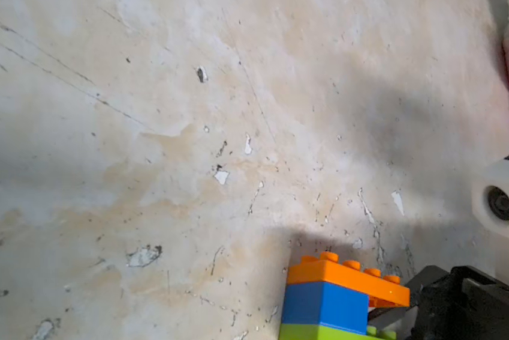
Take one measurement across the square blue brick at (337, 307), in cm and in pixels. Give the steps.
Actual size ≈ 4.3 cm
Edge pixels: (284, 300), (367, 311)
Apparent size = √((367 - 284)² + (311 - 300)²) = 84 px
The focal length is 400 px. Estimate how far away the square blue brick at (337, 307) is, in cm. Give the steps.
Depth = focal length · actual size / apparent size = 400 · 4.3 / 84 = 20.5 cm
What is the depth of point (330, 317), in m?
0.194
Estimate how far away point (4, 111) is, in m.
0.136
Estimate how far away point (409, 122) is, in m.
0.334
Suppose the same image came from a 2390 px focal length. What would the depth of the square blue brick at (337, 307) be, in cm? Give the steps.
Depth = focal length · actual size / apparent size = 2390 · 4.3 / 84 = 122.3 cm
